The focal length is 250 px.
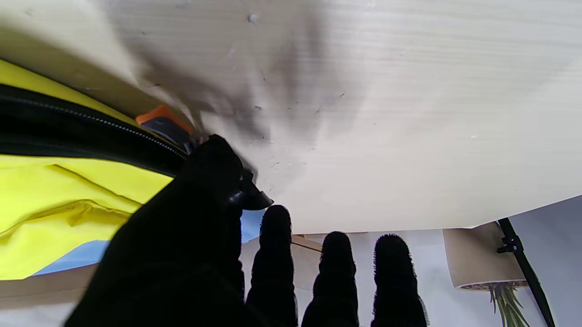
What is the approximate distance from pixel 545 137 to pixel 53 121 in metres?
0.340

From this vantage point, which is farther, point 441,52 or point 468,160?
point 468,160

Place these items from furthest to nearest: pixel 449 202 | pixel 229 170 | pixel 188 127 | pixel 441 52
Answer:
pixel 449 202
pixel 188 127
pixel 441 52
pixel 229 170

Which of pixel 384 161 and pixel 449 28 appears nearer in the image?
pixel 449 28

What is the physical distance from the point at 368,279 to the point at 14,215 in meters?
0.614

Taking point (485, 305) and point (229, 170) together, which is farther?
point (485, 305)

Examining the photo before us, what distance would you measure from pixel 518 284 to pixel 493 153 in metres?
0.655

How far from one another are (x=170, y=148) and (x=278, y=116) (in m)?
0.072

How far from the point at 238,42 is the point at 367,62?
67 mm

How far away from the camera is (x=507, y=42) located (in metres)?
0.120

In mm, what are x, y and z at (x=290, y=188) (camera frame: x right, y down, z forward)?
(14, 23, 293)

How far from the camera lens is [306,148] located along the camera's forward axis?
20.9cm

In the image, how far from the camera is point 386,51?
12.3 cm

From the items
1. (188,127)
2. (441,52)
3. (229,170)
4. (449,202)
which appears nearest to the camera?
(229,170)

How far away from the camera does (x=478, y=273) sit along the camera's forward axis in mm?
608

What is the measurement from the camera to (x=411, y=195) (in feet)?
1.097

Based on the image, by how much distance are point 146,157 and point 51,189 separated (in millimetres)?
71

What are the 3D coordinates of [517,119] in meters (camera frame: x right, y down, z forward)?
(0.177, -0.037, 0.181)

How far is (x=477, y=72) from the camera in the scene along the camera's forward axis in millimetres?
137

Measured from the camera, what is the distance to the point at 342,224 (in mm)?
464

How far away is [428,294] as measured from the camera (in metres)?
0.573

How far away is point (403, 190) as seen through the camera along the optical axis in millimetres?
314

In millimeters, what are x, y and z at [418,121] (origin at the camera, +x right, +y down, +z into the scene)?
(102, -34, 180)
